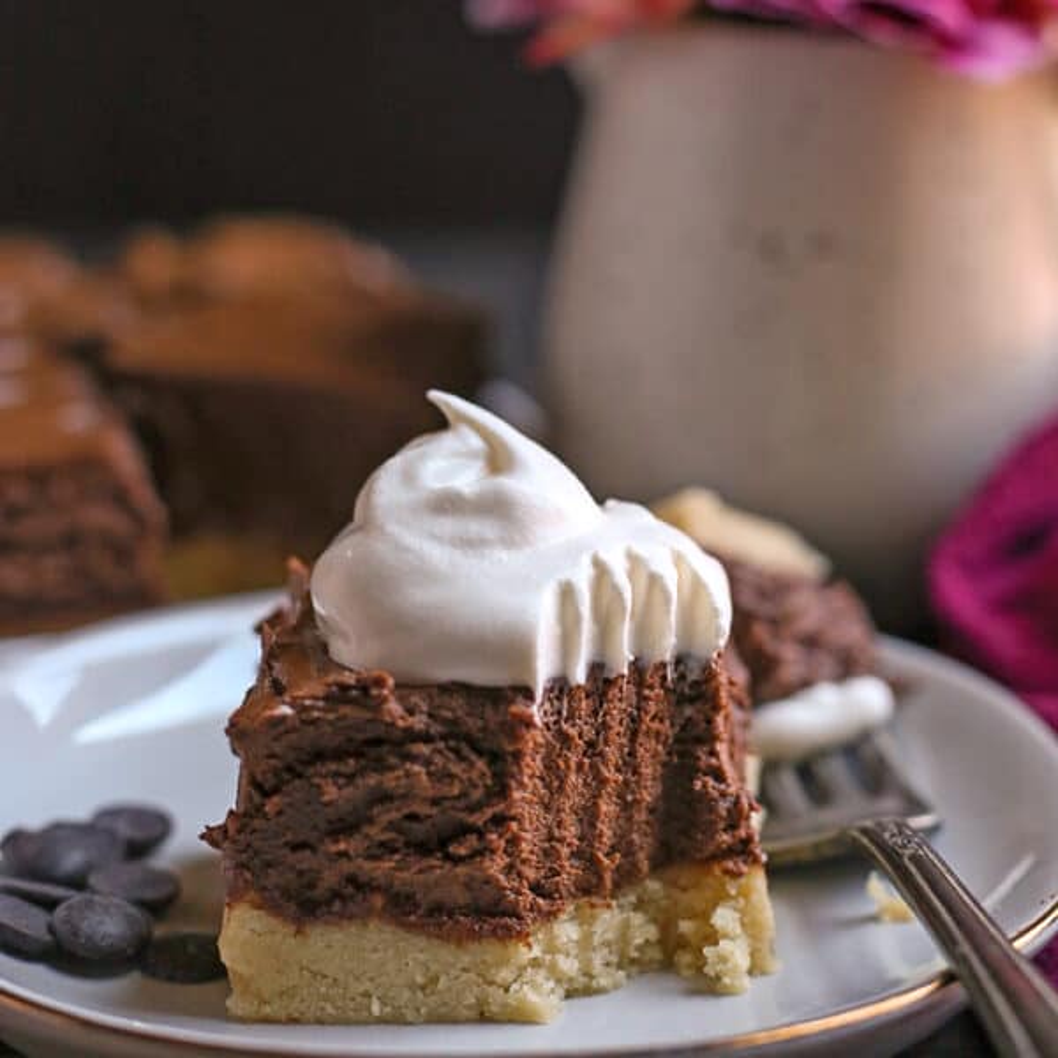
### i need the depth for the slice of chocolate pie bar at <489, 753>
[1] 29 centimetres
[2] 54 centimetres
1

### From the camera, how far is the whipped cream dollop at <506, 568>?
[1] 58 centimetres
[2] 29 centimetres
2

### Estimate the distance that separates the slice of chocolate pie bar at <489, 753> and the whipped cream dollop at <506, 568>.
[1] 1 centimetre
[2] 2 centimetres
2

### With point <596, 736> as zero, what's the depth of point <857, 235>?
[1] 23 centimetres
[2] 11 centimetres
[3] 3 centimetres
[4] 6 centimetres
2

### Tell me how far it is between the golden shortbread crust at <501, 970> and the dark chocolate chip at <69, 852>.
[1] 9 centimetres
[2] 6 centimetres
2

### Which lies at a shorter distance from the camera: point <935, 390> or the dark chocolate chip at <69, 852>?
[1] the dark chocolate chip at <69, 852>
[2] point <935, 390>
1

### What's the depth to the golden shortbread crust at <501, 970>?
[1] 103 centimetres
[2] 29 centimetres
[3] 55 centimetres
2

